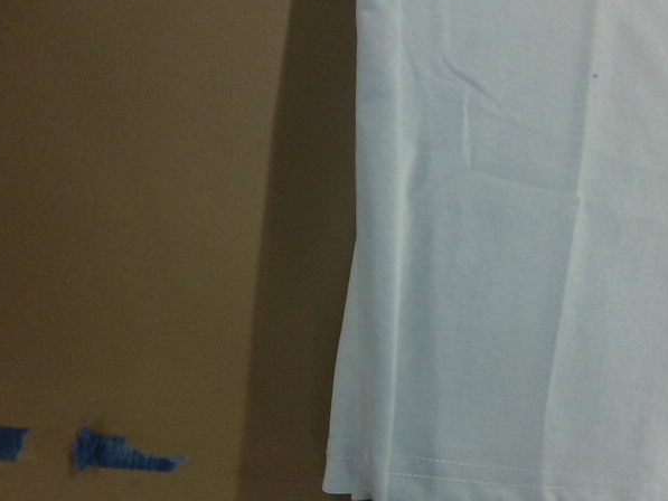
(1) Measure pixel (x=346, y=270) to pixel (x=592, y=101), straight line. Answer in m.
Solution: 0.143
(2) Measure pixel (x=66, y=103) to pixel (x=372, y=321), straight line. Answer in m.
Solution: 0.126
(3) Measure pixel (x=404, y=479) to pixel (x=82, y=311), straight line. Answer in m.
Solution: 0.132
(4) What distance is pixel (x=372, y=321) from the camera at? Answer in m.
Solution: 0.188
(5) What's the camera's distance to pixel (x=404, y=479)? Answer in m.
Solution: 0.200
